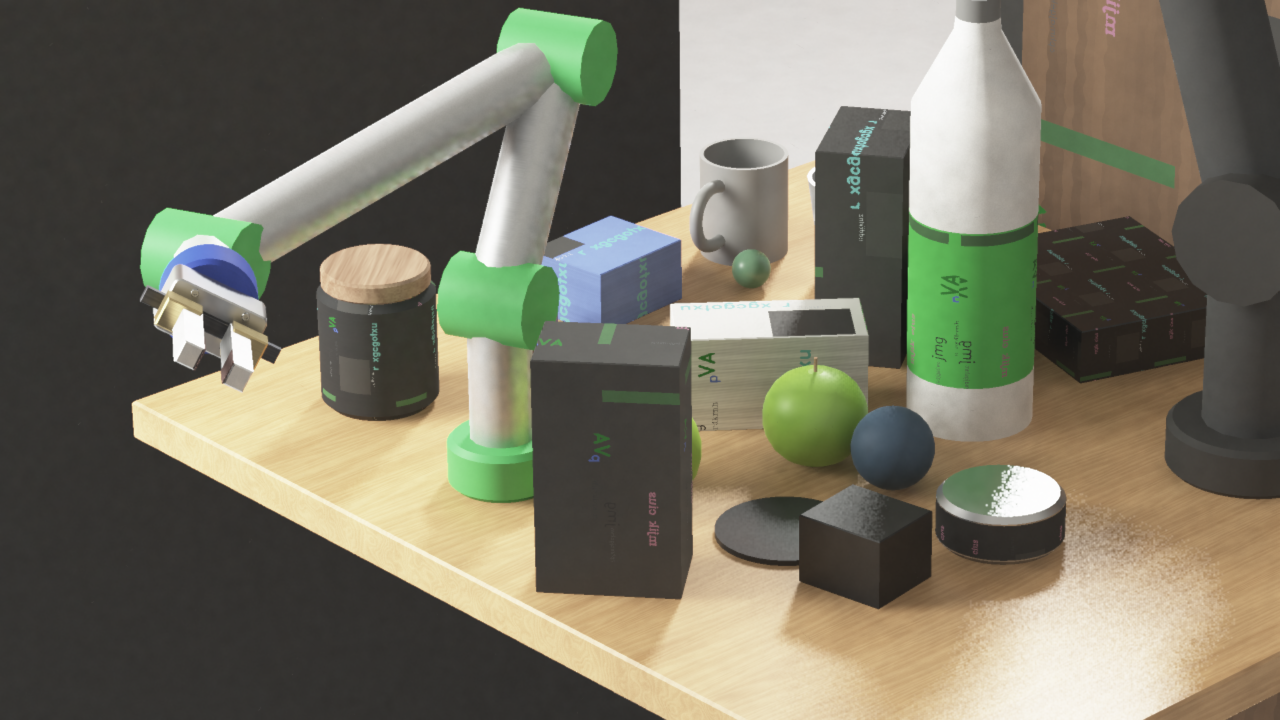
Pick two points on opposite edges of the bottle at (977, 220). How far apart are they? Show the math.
True span ≈ 8.7 cm
Endpoints: (909, 219), (1037, 221)
Span in pixels = √((1037 - 909)² + (221 - 219)²) = 128 px
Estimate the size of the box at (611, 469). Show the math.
True span ≈ 17.5 cm
Endpoints: (610, 324), (612, 595)
Span in pixels = √((612 - 610)² + (595 - 324)²) = 271 px
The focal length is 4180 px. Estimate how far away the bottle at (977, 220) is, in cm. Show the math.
Depth = focal length × true span / span in pixels = 4180 × 8.7 / 128 = 284.1 cm
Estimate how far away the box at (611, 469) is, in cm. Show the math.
Depth = focal length × true span / span in pixels = 4180 × 17.5 / 271 = 269.9 cm
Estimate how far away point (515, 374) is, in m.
2.781
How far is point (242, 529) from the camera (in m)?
3.349
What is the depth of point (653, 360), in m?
2.615
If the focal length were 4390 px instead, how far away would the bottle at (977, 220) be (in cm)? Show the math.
Depth = focal length × true span / span in pixels = 4390 × 8.7 / 128 = 298.4 cm
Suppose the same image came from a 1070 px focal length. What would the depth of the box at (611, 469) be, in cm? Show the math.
Depth = focal length × true span / span in pixels = 1070 × 17.5 / 271 = 69.1 cm
